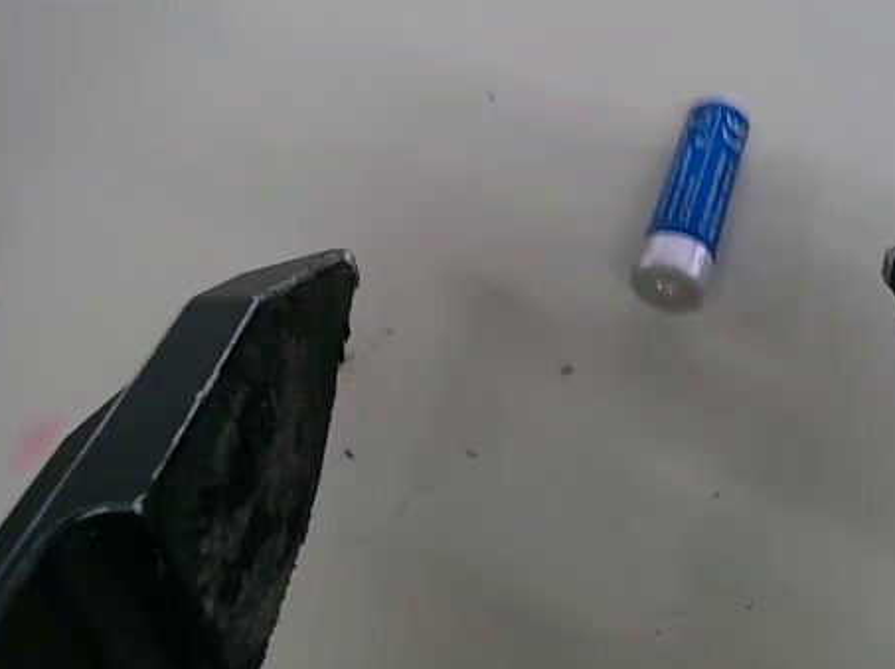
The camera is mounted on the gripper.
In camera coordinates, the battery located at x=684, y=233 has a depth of 0.147 meters.
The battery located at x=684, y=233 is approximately 0.014 meters in width.
